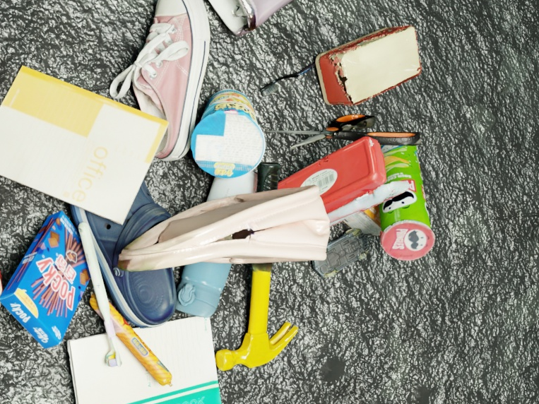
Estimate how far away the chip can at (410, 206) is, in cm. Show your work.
Edge pixels: (405, 145), (407, 260)
Physical size across the view ≈ 17.3 cm
Size in the image = √((407 - 405)² + (260 - 145)²) = 115 px
Focal length ≈ 650 px
Distance from the camera = focal length × physical size / size in the image = 650 × 17.3 / 115 = 97.8 cm
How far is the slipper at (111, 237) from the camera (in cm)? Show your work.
Edge pixels: (81, 208), (139, 327)
Physical size across the view ≈ 17.0 cm
Size in the image = √((139 - 81)² + (327 - 208)²) = 132 px
Distance from the camera = focal length × physical size / size in the image = 650 × 17.0 / 132 = 83.7 cm
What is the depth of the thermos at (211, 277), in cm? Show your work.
Edge pixels: (238, 176), (191, 315)
Physical size across the view ≈ 20.6 cm
Size in the image = √((238 - 191)² + (315 - 176)²) = 147 px
Distance from the camera = focal length × physical size / size in the image = 650 × 20.6 / 147 = 91.1 cm
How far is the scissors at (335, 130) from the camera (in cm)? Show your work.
Edge pixels: (269, 131), (420, 140)
Physical size across the view ≈ 22.4 cm
Size in the image = √((420 - 269)² + (140 - 131)²) = 151 px
Distance from the camera = focal length × physical size / size in the image = 650 × 22.4 / 151 = 96.4 cm
